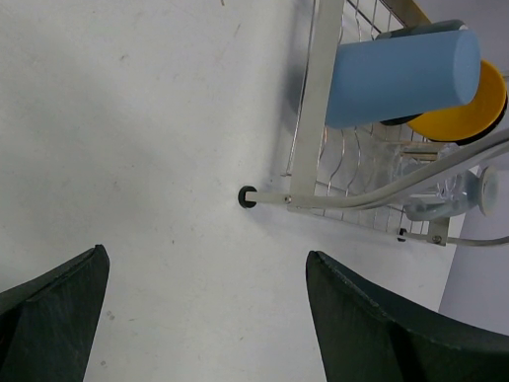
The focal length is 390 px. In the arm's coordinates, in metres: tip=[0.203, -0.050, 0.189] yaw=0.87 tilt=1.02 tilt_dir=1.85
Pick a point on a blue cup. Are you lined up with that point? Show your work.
Blue cup: at (400, 75)
Spot straight below the gripper: (51, 216)
Offset right in the picture ≈ 0.248 m
Offset up in the picture ≈ 0.118 m
Picture right, in the arm's axes = (cos(yaw), sin(yaw)) = (cos(0.87), sin(0.87)) = (0.645, 0.764)
Picture up, in the arm's axes = (-sin(yaw), cos(yaw)) = (-0.764, 0.645)
Move = offset right × picture right + offset up × picture up = 0.248 × (0.645, 0.764) + 0.118 × (-0.764, 0.645) = (0.070, 0.266) m
Goal = tip + move = (0.203, -0.050) + (0.070, 0.266) = (0.273, 0.216) m
Distance to move = √(0.070² + 0.266²) = 0.275 m
Lined up (within 0.02 m)? 0.275 ≥ 0.02, so no
